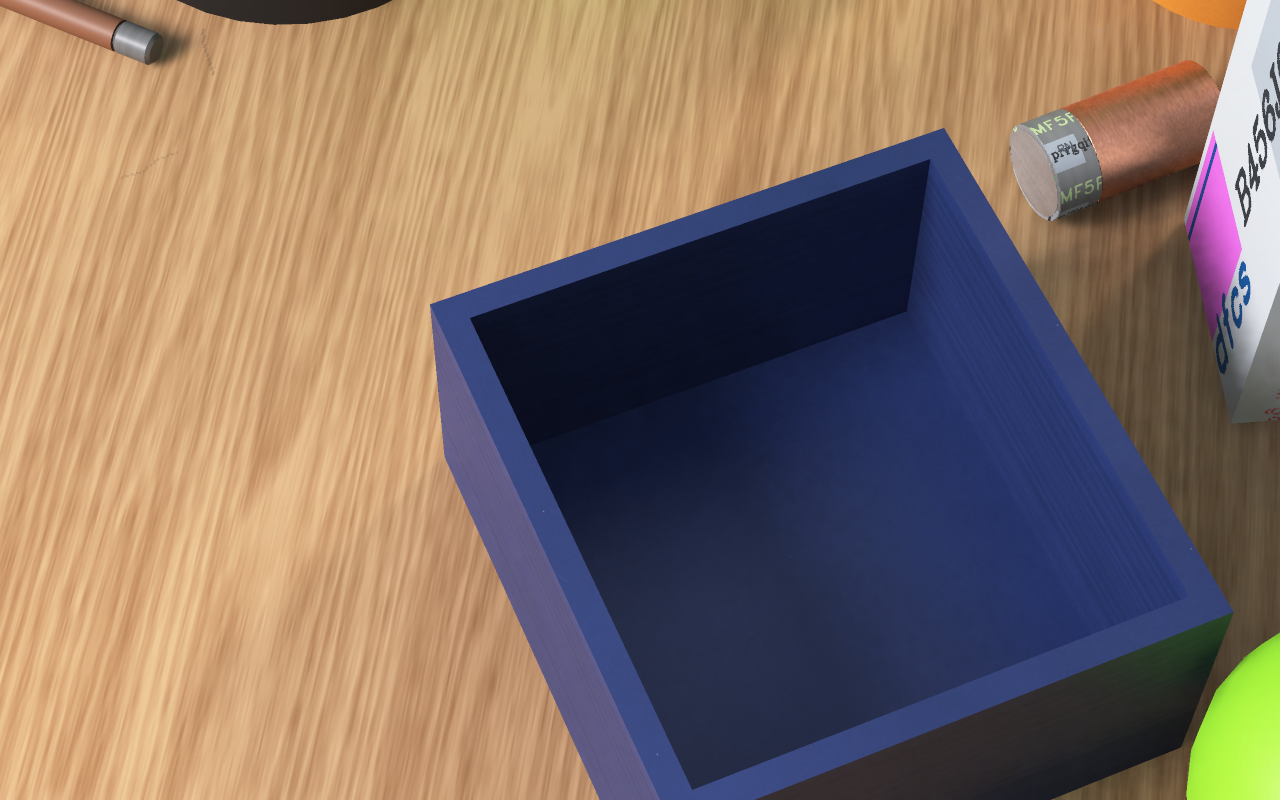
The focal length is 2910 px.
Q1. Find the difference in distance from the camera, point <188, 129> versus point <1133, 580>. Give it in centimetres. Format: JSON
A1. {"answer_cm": 11.8}

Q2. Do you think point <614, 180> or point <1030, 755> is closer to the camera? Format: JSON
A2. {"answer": "point <1030, 755>"}

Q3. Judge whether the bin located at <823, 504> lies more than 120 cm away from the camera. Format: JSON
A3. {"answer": false}

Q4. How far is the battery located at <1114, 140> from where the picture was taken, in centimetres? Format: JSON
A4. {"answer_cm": 72.9}

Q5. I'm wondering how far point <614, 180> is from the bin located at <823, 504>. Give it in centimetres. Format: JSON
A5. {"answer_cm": 11.0}

